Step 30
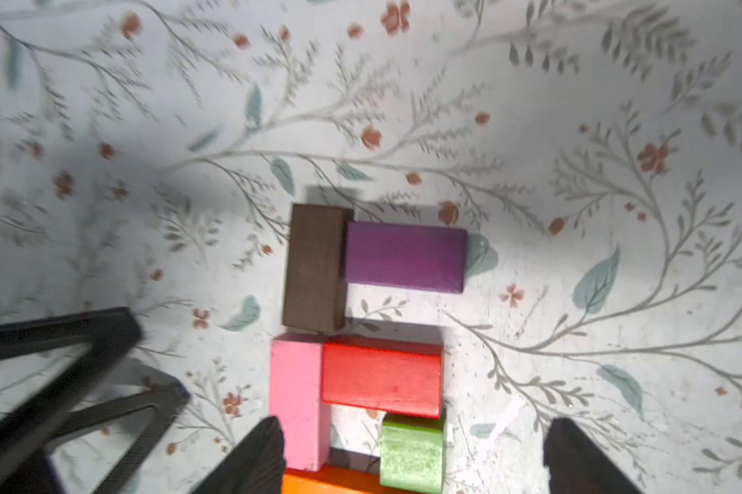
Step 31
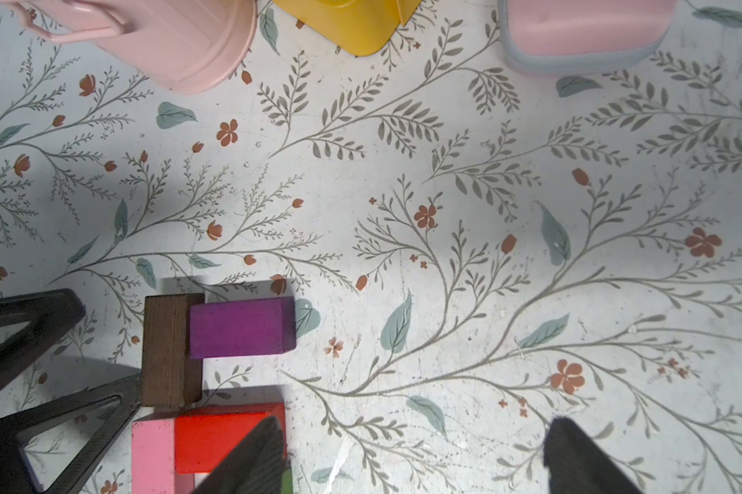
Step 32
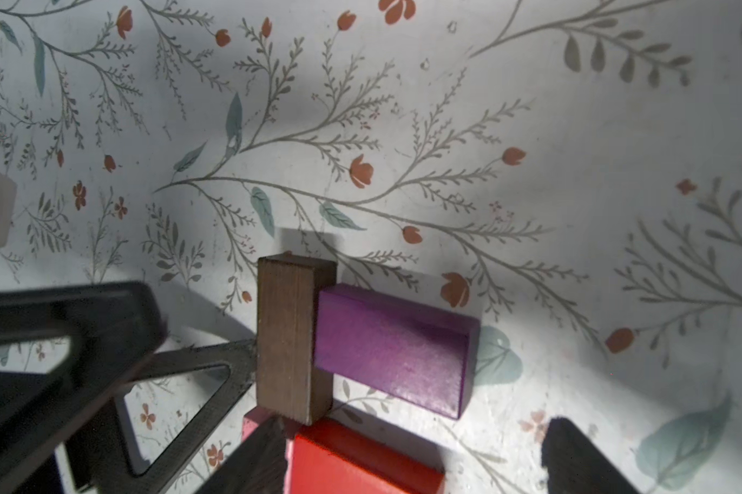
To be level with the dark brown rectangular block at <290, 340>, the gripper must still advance 5 cm.
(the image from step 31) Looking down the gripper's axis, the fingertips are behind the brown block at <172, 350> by 10 cm.
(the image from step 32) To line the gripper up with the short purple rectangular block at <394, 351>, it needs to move 1 cm to the left.
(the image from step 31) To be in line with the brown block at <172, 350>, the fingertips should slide 14 cm to the left.
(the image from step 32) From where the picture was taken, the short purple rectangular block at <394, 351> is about 13 cm away.
